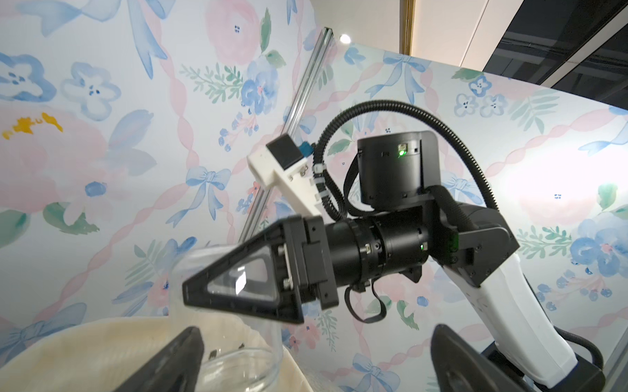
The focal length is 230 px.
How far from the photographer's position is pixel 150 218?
0.519m

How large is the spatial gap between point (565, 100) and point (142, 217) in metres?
1.016

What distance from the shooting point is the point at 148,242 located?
0.533 metres

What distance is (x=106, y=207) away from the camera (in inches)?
17.11

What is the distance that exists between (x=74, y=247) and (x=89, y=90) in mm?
255

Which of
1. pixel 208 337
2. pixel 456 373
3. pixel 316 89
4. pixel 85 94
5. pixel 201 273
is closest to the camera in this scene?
pixel 456 373

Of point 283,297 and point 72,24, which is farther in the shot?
point 72,24

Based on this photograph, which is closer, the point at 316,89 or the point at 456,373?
the point at 456,373

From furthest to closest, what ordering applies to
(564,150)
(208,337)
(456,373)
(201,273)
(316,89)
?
(316,89) > (564,150) > (208,337) > (201,273) > (456,373)

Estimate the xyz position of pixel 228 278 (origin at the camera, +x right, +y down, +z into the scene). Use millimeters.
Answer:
(-57, 52, 154)

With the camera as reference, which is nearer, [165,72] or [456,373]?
[456,373]

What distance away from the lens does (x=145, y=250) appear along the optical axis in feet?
1.753

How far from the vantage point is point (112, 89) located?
1.254 ft

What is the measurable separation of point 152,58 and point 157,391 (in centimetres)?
50.4

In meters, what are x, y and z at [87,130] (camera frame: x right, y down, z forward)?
(-0.353, -0.096, 0.372)

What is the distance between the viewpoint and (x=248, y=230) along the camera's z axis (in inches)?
32.99

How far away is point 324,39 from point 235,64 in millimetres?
377

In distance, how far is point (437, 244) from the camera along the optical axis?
21.3cm

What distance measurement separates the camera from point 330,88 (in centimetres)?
80.1

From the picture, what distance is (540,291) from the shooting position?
0.563m

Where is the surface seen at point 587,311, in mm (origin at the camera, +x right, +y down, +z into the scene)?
(645, 255, 534)

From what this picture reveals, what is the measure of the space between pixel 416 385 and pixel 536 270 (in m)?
0.429

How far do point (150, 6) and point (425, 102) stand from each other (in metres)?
0.660
